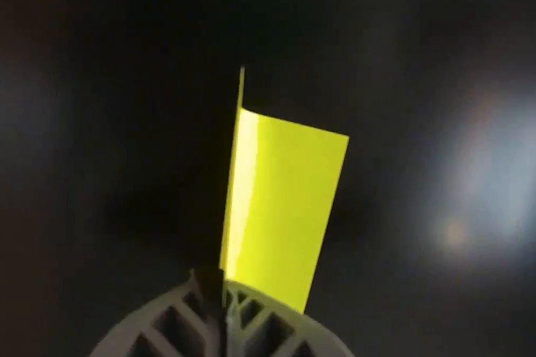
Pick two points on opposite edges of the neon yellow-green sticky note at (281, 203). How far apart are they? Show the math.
Physical size ~ 3.0 cm
Opposite edges: (228, 190), (329, 216)
Size in the image = sqrt((329 - 228)**2 + (216 - 190)**2) = 104 px
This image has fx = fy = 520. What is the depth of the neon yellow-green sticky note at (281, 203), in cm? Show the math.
Depth = focal length * physical size / size in the image = 520 * 3.0 / 104 = 15.0 cm
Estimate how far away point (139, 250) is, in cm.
14.9
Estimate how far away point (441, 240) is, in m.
0.148
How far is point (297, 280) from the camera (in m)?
0.148
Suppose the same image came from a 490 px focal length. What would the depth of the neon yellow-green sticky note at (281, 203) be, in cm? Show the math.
Depth = focal length * physical size / size in the image = 490 * 3.0 / 104 = 14.1 cm
